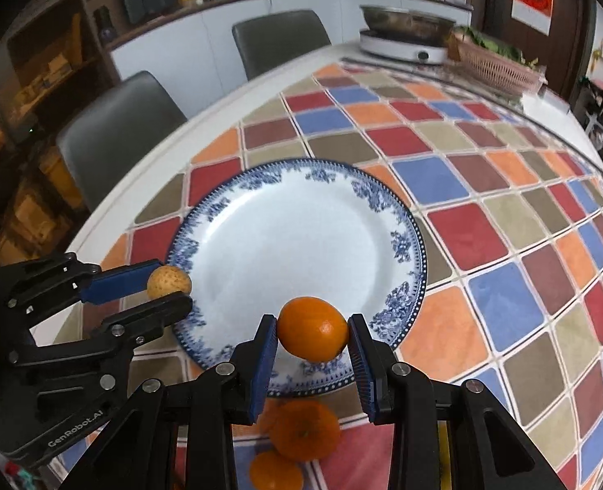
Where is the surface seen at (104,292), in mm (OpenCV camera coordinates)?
(-116, 26, 113)

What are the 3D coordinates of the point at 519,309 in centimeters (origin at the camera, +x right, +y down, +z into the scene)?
(18.4, 5.3, 15.0)

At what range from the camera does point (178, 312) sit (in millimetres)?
121

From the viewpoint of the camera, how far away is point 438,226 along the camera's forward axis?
8.08 inches

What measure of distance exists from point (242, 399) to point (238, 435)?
109mm

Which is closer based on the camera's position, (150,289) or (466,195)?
(150,289)

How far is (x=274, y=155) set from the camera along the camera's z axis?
28.7 centimetres

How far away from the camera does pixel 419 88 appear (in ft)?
1.23

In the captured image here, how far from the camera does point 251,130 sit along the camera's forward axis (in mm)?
328

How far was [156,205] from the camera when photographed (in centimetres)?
26.9

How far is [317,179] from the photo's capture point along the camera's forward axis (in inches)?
9.45

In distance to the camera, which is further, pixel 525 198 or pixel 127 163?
pixel 127 163

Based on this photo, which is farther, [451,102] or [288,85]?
[288,85]

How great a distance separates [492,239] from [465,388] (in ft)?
0.62

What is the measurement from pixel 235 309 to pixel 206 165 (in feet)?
0.66

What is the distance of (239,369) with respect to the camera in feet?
0.26

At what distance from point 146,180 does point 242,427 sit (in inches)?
12.98

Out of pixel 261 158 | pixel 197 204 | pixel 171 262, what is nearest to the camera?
pixel 171 262

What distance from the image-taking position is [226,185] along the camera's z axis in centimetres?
24.6

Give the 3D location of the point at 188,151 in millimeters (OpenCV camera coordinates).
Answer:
(-164, -135, 324)

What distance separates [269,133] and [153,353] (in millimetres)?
291

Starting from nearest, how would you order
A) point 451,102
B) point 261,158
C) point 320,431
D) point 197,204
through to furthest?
1. point 320,431
2. point 197,204
3. point 261,158
4. point 451,102
